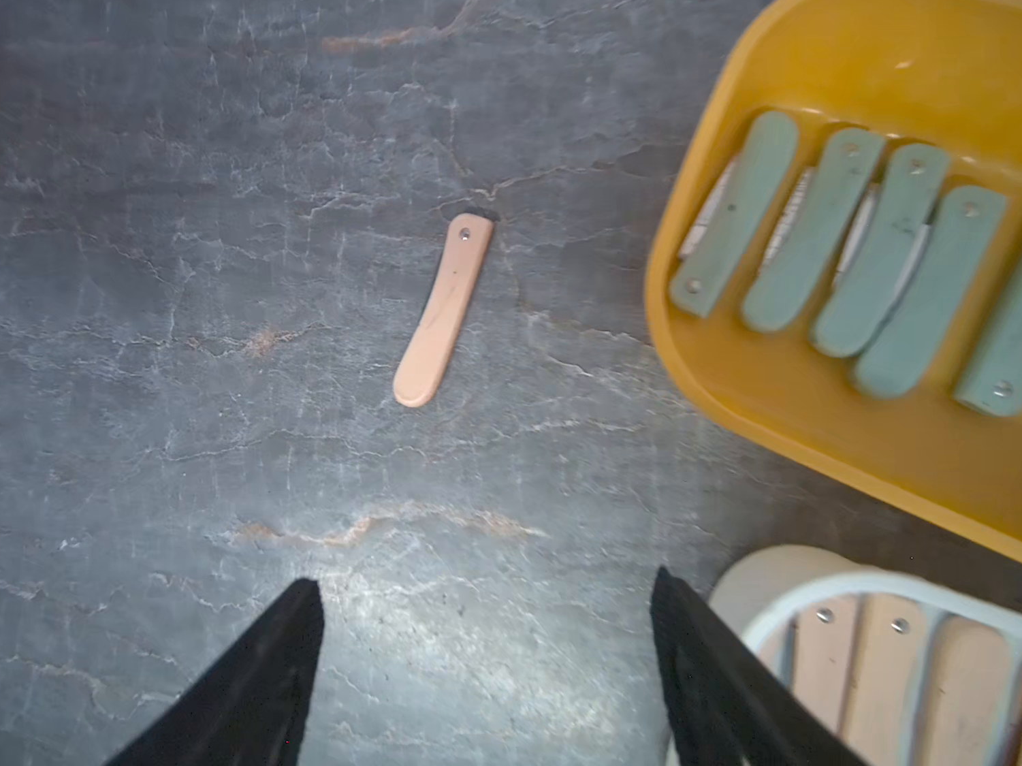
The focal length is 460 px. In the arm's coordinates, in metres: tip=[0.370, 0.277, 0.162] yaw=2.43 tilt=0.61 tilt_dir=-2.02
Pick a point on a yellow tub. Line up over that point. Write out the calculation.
Yellow tub: pixel (995, 72)
Where the gripper would land: (532, 493)
Offset right in the picture ~ 0.180 m
Offset up in the picture ~ 0.158 m
Picture right, in the arm's axes = (cos(yaw), sin(yaw)) = (cos(2.43), sin(2.43)) = (-0.757, 0.653)
Picture up, in the arm's axes = (-sin(yaw), cos(yaw)) = (-0.653, -0.757)
Move = offset right * picture right + offset up * picture up = 0.180 * (-0.757, 0.653) + 0.158 * (-0.653, -0.757) = (-0.239, -0.002) m
Target = tip + move = (0.370, 0.277) + (-0.239, -0.002) = (0.131, 0.275) m
Length of the move = sqrt((-0.239)**2 + (-0.002)**2) = 0.239 m
Lined up to begin with (within 0.02 m)? 0.239 >= 0.02, so no
